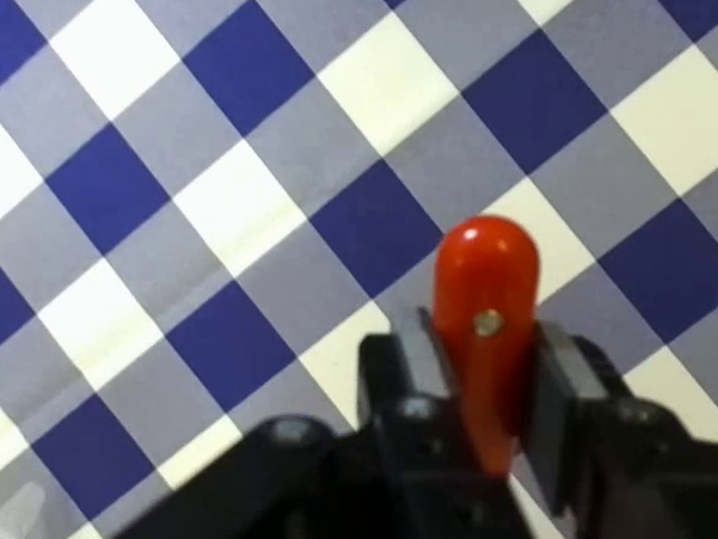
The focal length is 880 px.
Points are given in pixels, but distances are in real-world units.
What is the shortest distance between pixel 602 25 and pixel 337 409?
0.188 metres

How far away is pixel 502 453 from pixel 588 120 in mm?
222

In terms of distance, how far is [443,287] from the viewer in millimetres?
160

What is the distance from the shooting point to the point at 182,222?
0.371 m

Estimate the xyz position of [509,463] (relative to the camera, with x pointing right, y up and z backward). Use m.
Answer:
(0.028, -0.036, -0.165)

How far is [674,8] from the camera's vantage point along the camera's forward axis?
1.144 feet

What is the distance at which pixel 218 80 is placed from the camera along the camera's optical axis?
36.6cm

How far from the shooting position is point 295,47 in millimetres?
363

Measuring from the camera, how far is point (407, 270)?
1.192 feet

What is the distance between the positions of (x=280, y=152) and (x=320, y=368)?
9.3 cm

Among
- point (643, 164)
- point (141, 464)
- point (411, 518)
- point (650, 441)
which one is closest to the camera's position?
point (411, 518)

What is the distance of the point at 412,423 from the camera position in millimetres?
127

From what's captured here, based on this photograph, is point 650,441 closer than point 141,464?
Yes

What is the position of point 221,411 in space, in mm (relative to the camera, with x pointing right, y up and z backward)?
(-59, -61, -375)

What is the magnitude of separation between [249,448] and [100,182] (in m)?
0.281

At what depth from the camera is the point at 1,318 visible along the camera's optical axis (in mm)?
381

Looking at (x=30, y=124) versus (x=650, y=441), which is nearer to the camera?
(x=650, y=441)

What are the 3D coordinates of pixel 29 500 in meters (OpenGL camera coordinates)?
(-0.135, -0.094, -0.351)

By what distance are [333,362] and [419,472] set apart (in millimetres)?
259

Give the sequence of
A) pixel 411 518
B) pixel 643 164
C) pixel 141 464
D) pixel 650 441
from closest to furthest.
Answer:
1. pixel 411 518
2. pixel 650 441
3. pixel 643 164
4. pixel 141 464

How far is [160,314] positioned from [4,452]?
97 mm

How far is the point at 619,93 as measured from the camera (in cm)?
35.2

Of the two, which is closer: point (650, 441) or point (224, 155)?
point (650, 441)
